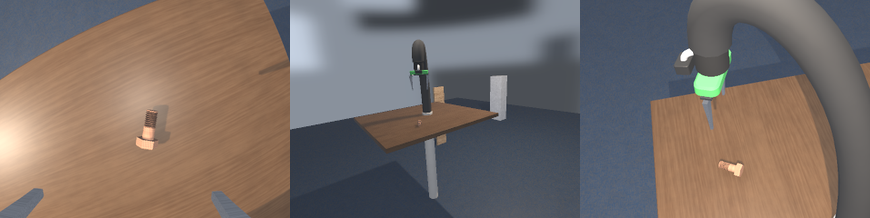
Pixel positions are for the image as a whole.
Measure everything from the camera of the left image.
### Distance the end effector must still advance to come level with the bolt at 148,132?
22.8 centimeters.

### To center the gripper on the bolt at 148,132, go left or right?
Right.

